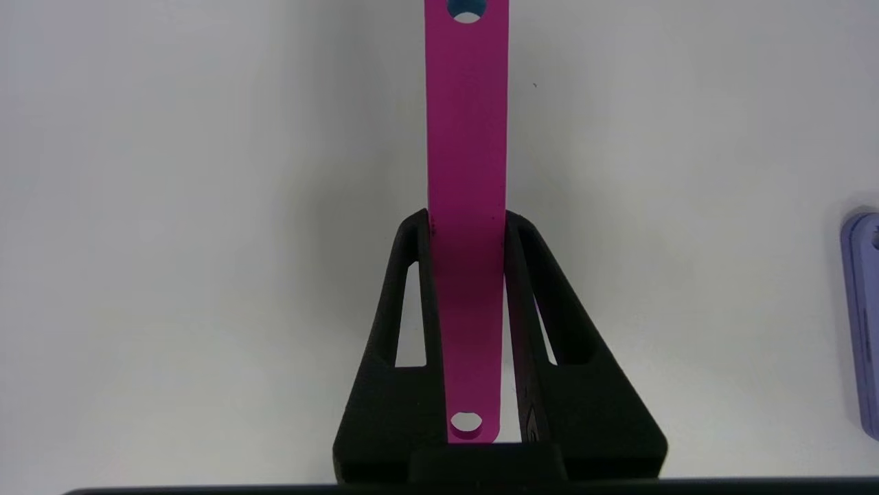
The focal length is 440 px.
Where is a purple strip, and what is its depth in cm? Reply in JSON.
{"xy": [864, 323], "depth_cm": 15.9}
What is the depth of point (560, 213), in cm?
16.4
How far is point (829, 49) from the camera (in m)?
0.159
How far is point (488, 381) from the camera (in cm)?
12.9
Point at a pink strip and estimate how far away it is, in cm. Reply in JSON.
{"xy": [467, 138], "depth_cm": 10.9}
